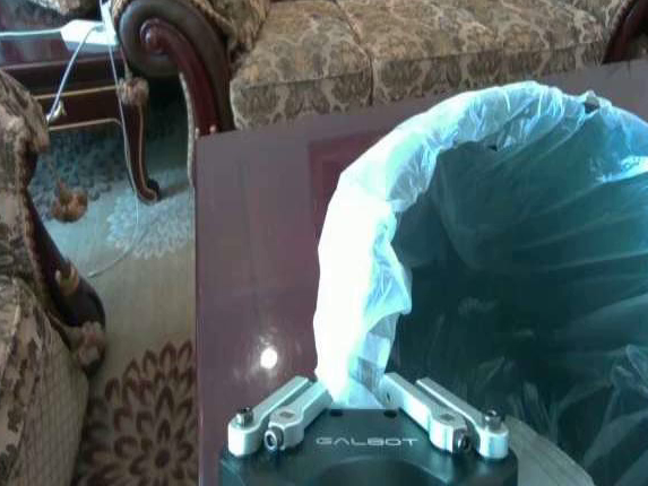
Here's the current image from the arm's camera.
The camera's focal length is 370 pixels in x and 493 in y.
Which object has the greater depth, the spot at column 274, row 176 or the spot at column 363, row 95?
spot at column 363, row 95
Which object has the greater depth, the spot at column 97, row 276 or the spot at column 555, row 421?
spot at column 97, row 276
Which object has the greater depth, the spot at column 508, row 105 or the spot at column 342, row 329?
spot at column 508, row 105
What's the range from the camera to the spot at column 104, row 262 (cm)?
140.4
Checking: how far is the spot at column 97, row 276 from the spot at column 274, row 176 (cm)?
89.7
